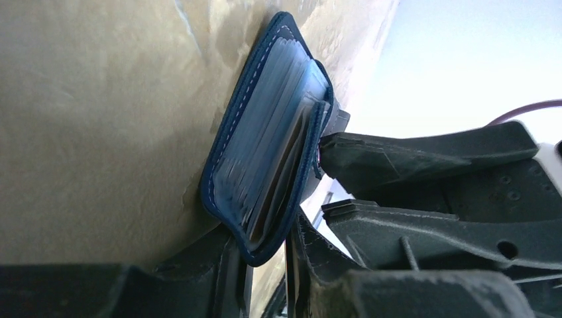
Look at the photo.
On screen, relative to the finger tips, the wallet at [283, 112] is higher.
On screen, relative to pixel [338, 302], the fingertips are higher.
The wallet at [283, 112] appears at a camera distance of 0.12 metres.
